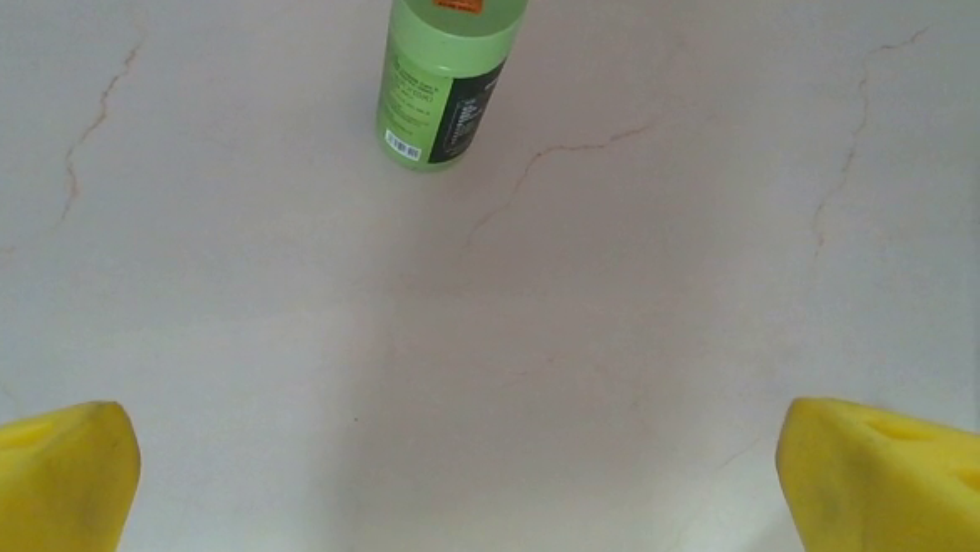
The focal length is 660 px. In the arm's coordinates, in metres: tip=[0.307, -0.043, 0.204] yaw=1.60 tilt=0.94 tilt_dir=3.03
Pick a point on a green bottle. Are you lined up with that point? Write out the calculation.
Green bottle: at (449, 57)
Spot straight below the gripper: (372, 494)
Offset right in the picture ≈ 0.015 m
Offset up in the picture ≈ 0.138 m
Picture right, in the arm's axes = (cos(yaw), sin(yaw)) = (cos(1.60), sin(1.60)) = (-0.029, 1.000)
Picture up, in the arm's axes = (-sin(yaw), cos(yaw)) = (-1.000, -0.029)
Move = offset right × picture right + offset up × picture up = 0.015 × (-0.029, 1.000) + 0.138 × (-1.000, -0.029) = (-0.138, 0.011) m
Target = tip + move = (0.307, -0.043) + (-0.138, 0.011) = (0.169, -0.032) m
Distance to move = √((-0.138)² + 0.011²) = 0.138 m
Lined up (within 0.02 m)? 0.138 ≥ 0.02, so no
